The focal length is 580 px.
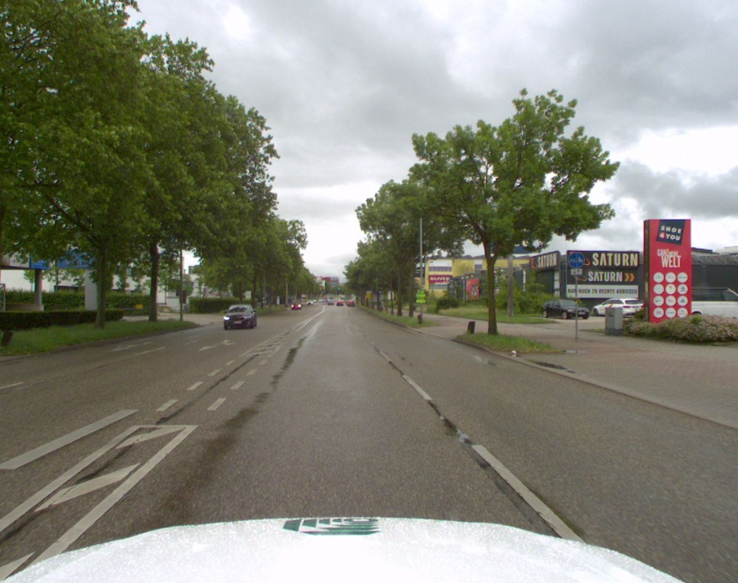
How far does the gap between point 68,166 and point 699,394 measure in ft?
51.0

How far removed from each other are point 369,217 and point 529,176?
23388mm

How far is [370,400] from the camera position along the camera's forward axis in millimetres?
8928

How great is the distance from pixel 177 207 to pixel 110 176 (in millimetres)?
5320

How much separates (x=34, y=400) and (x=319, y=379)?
5.01 meters

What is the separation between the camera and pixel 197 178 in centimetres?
2845

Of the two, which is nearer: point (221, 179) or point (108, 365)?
point (108, 365)

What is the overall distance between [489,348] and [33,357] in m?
13.9

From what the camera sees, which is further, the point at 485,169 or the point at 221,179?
the point at 221,179

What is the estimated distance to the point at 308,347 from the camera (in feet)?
61.7

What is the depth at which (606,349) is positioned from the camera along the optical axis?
1769cm

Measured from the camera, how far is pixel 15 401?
885 cm

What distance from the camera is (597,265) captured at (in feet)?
192

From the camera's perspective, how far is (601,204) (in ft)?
61.7

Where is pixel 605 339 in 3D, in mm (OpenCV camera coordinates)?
(8161, 1661, 20993)

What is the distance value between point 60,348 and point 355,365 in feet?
37.8

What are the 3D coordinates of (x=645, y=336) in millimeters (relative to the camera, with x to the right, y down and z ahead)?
(9983, 1611, 22059)

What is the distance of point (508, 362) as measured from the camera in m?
14.8

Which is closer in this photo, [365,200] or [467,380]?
[467,380]

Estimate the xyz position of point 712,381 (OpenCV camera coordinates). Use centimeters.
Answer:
(591, 155, 1060)

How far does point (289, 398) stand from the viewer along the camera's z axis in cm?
903

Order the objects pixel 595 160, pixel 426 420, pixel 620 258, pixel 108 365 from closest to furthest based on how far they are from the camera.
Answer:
pixel 426 420 → pixel 108 365 → pixel 595 160 → pixel 620 258

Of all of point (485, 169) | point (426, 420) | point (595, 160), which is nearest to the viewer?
point (426, 420)
